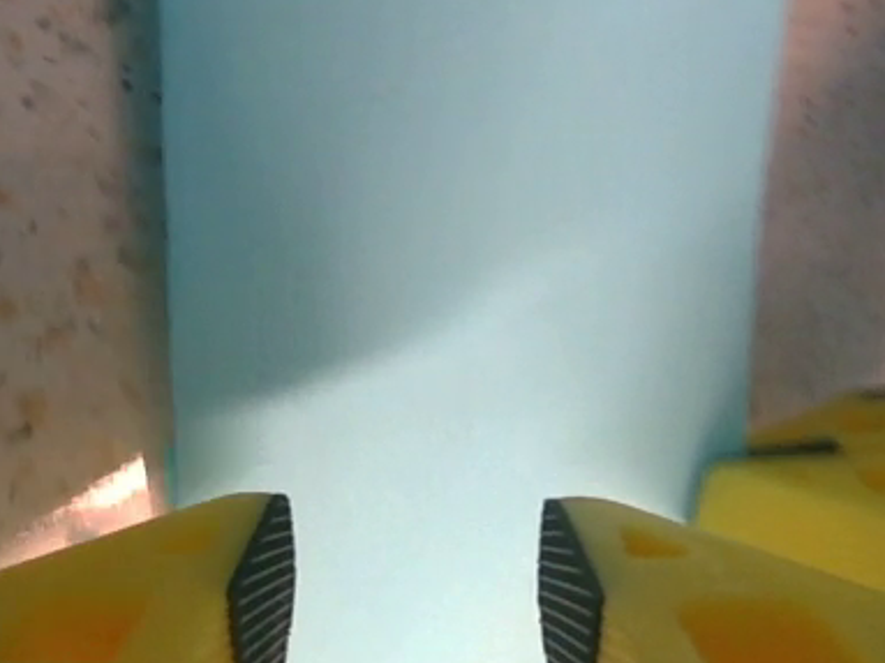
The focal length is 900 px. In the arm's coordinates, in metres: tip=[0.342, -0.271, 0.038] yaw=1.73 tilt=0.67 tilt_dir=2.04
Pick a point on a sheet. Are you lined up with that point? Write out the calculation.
Sheet: at (474, 70)
Going straight down, the gripper lands at: (299, 438)
Gap right in the picture: about 0.027 m
Gap up in the picture: about 0.043 m
Picture right, in the arm's axes = (cos(yaw), sin(yaw)) = (cos(1.73), sin(1.73)) = (-0.159, 0.987)
Picture up, in the arm's axes = (-sin(yaw), cos(yaw)) = (-0.987, -0.159)
Move = gap right * picture right + gap up * picture up = 0.027 * (-0.159, 0.987) + 0.043 * (-0.987, -0.159) = (-0.047, 0.020) m
Target = tip + move = (0.342, -0.271) + (-0.047, 0.020) = (0.295, -0.251) m
Distance to move = sqrt((-0.047)^2 + 0.020^2) = 0.051 m
Lined up (within 0.02 m)? 0.051 >= 0.02, so no
